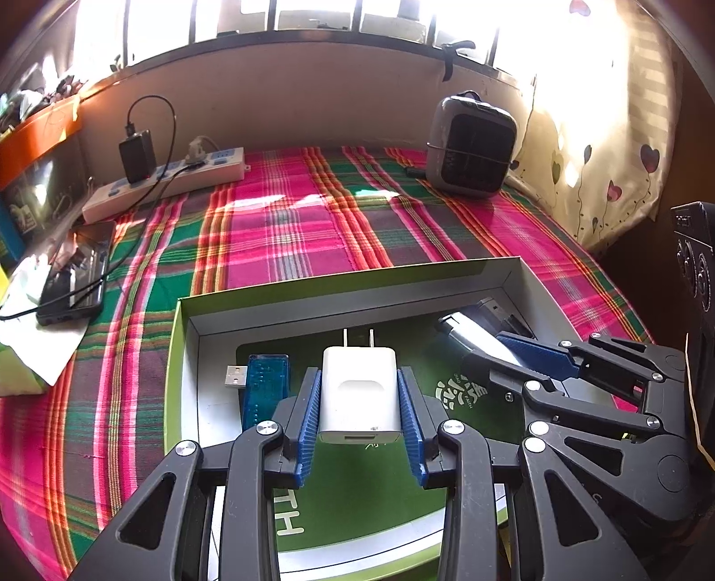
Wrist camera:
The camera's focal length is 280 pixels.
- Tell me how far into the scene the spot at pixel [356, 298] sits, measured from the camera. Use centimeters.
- about 16.8 cm
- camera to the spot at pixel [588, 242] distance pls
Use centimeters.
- about 40.3 cm
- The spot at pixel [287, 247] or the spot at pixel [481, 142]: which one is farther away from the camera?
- the spot at pixel [481, 142]
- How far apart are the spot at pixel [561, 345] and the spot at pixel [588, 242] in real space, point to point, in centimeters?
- about 48.0 cm
